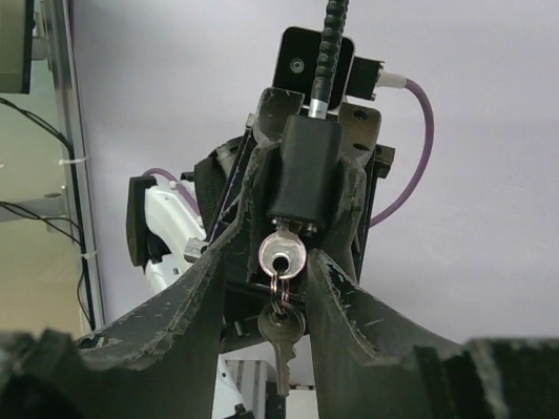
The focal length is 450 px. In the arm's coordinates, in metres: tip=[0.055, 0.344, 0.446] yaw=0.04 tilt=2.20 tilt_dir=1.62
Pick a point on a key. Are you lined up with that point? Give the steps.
Key: pixel (282, 250)
Where the gripper would land if it went straight down: (263, 258)
Offset right in the image ≈ 0.005 m
Offset up in the image ≈ -0.014 m
Image right, in the arm's axes = (cos(yaw), sin(yaw)) = (cos(0.04), sin(0.04)) = (0.999, 0.040)
Image up, in the arm's axes = (-sin(yaw), cos(yaw)) = (-0.040, 0.999)
Move = offset right × image right + offset up × image up = 0.005 × (0.999, 0.040) + (-0.014) × (-0.040, 0.999) = (0.006, -0.014) m
New position = tip + move = (0.055, 0.344) + (0.006, -0.014) = (0.061, 0.330) m
Distance to move = √(0.006² + (-0.014)²) = 0.015 m
Lined up (within 0.02 m)? 0.015 < 0.02, so yes
